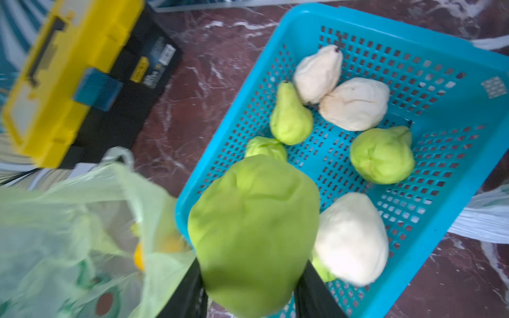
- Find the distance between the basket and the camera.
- 0.197 metres
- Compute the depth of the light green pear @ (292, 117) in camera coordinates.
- 0.267 metres
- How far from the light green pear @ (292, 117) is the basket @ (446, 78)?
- 0.171 metres
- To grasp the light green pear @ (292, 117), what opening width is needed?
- 0.061 metres
